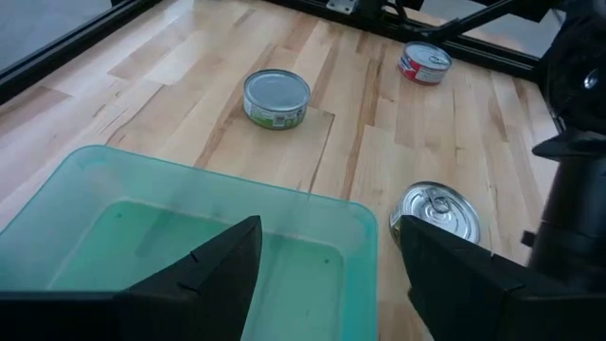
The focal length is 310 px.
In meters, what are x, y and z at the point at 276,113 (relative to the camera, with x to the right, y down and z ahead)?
(-0.035, -0.073, 0.372)

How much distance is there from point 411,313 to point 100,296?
292 mm

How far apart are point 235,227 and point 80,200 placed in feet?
0.777

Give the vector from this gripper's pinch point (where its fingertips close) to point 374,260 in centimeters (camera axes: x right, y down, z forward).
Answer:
(4.3, 4.8, 12.5)

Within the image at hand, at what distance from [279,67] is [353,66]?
0.423ft

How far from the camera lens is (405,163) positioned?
396 millimetres

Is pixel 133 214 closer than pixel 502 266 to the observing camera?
No

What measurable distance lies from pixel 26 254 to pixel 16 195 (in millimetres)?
83

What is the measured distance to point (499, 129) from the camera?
480mm

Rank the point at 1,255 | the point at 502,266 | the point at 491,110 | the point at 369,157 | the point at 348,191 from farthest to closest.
the point at 491,110, the point at 369,157, the point at 348,191, the point at 1,255, the point at 502,266

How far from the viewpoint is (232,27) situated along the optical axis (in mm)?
531

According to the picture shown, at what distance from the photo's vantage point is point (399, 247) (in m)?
0.314

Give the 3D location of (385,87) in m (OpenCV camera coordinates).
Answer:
(0.130, -0.140, 0.497)

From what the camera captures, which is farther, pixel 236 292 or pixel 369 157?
pixel 369 157

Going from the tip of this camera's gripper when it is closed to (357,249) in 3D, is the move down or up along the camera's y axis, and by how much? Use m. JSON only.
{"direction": "down", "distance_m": 0.049}

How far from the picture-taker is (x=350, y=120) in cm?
42.9

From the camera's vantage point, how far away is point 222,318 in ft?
0.224

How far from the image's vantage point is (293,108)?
0.377 metres

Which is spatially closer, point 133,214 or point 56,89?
point 133,214

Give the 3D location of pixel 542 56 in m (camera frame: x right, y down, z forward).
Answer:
(0.470, -0.233, 0.602)

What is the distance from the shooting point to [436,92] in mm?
515

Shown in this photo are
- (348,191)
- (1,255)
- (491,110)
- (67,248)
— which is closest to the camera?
(1,255)

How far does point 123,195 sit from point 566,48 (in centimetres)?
36.9

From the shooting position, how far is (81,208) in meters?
0.263

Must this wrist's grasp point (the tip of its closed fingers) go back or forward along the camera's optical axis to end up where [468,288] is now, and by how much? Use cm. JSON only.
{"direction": "back", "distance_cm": 3.9}

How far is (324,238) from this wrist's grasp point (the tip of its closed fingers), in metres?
0.194

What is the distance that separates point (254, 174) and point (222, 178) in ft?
0.301
